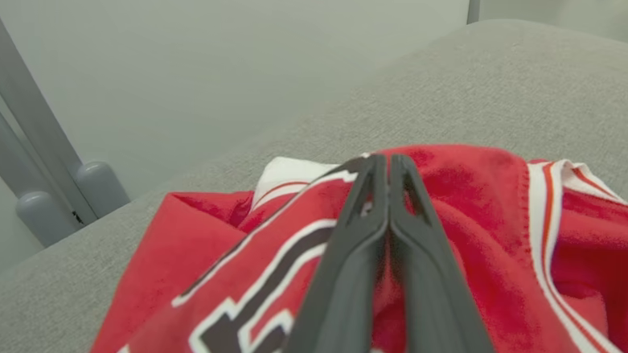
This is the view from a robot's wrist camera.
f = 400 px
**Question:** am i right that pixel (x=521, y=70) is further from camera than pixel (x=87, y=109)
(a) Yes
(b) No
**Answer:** (b)

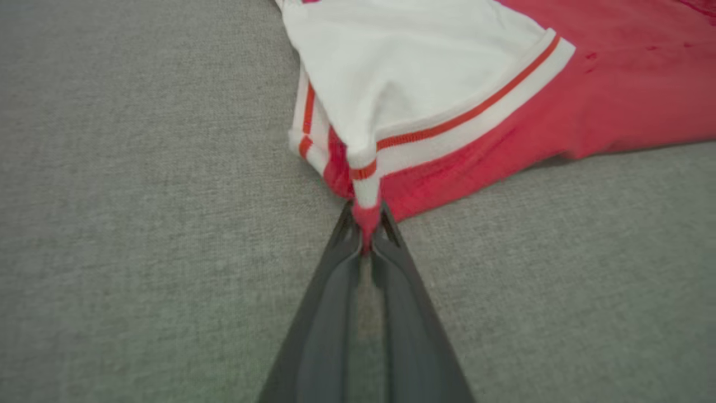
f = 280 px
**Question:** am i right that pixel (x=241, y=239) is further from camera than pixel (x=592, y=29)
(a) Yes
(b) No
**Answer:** (b)

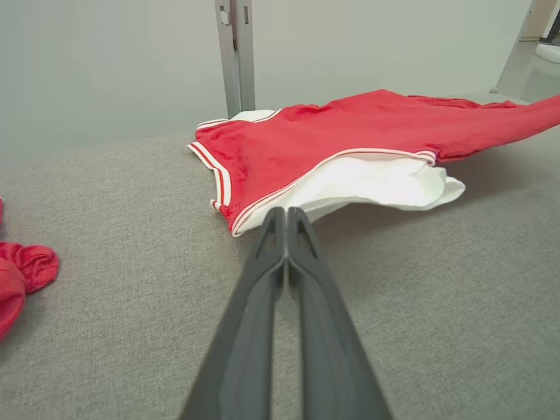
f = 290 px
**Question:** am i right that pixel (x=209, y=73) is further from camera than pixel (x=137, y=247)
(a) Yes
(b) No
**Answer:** (a)

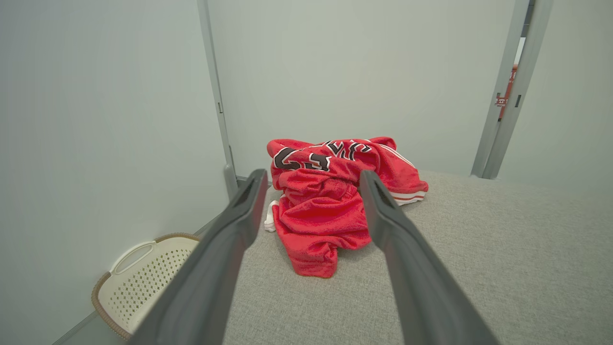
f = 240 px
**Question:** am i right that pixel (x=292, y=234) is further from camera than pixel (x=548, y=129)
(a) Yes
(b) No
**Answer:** (b)

